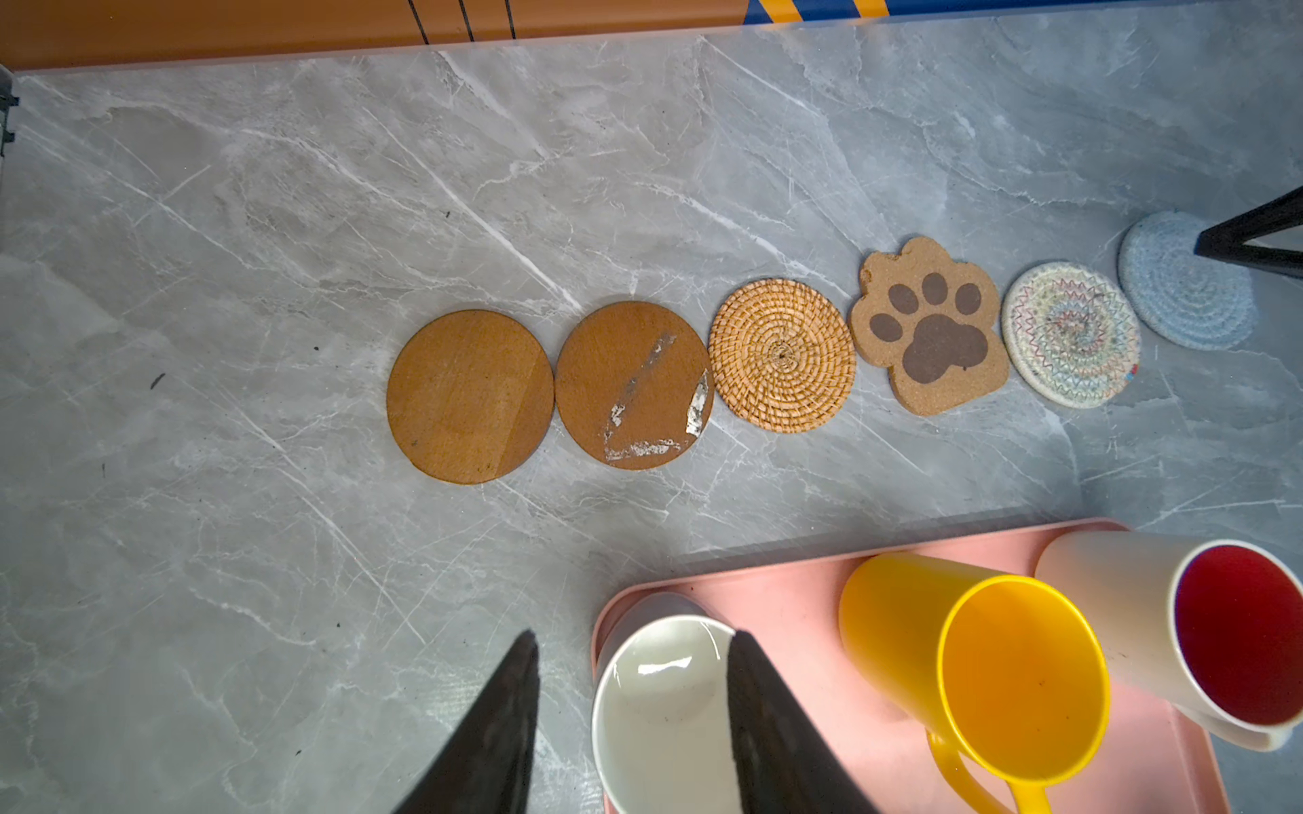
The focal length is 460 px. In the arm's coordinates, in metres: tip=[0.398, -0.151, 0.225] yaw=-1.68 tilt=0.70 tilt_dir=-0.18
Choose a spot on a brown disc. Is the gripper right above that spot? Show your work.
Brown disc: pixel (468, 399)
Going straight down, the gripper lands at: (610, 560)
Offset right in the image ≈ -0.095 m
Offset up in the image ≈ 0.096 m
Image right, in the arm's axes = (cos(yaw), sin(yaw)) = (cos(-1.68), sin(-1.68)) = (-0.109, -0.994)
Image up, in the arm's axes = (-sin(yaw), cos(yaw)) = (0.994, -0.109)
Move = offset right * image right + offset up * image up = -0.095 * (-0.109, -0.994) + 0.096 * (0.994, -0.109) = (0.106, 0.084) m
Goal = tip + move = (0.398, -0.151) + (0.106, 0.084) = (0.504, -0.067) m
Length of the move = sqrt(0.106^2 + 0.084^2) = 0.135 m
Lined up (within 0.02 m)? 0.135 >= 0.02, so no
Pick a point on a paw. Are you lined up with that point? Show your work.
Paw: pixel (925, 315)
Going straight down, the gripper lands at: (610, 560)
Offset right in the image ≈ 0.230 m
Offset up in the image ≈ 0.161 m
Image right, in the arm's axes = (cos(yaw), sin(yaw)) = (cos(-1.68), sin(-1.68)) = (-0.109, -0.994)
Image up, in the arm's axes = (-sin(yaw), cos(yaw)) = (0.994, -0.109)
Move = offset right * image right + offset up * image up = 0.230 * (-0.109, -0.994) + 0.161 * (0.994, -0.109) = (0.135, -0.246) m
Goal = tip + move = (0.398, -0.151) + (0.135, -0.246) = (0.533, -0.397) m
Length of the move = sqrt(0.135^2 + (-0.246)^2) = 0.281 m
Lined up (within 0.02 m)? 0.281 >= 0.02, so no
